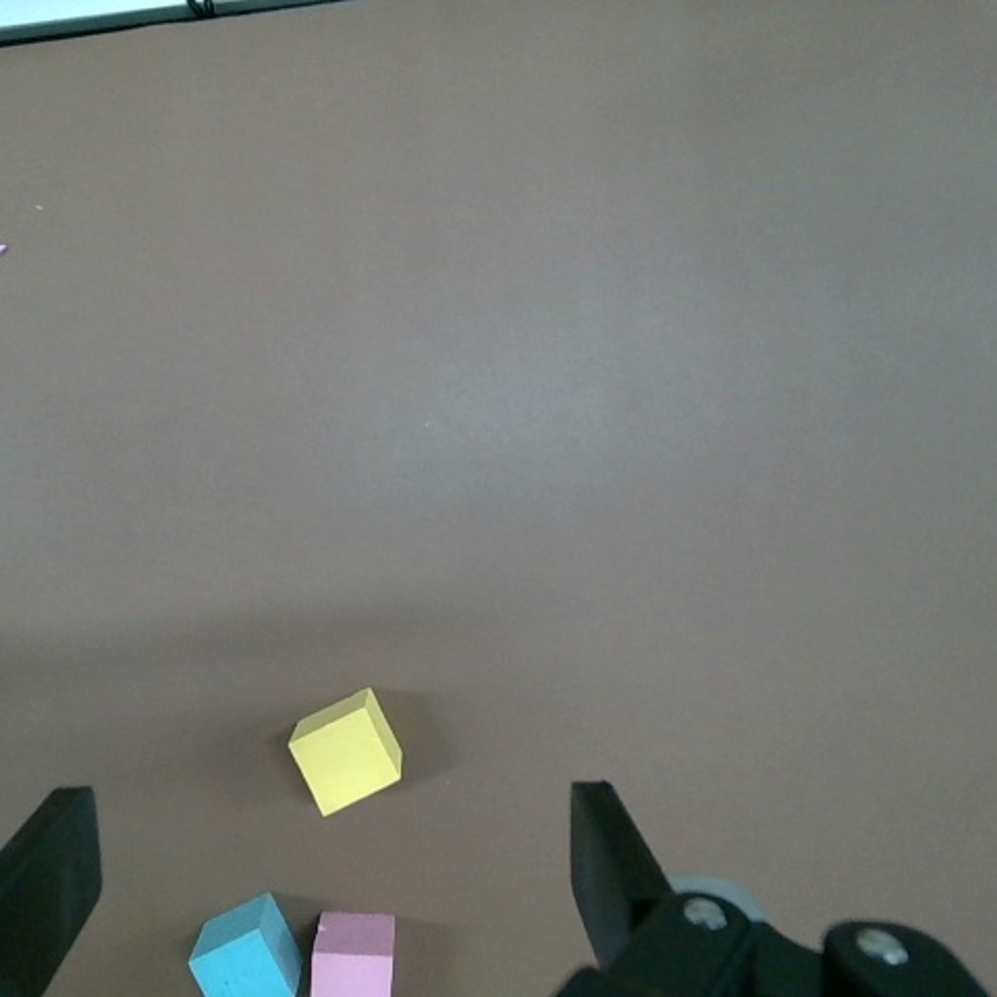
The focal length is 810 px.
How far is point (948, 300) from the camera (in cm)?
61.2
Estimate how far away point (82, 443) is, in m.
0.641
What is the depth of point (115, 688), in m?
0.644
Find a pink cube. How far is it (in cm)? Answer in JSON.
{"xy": [354, 944], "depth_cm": 60.3}
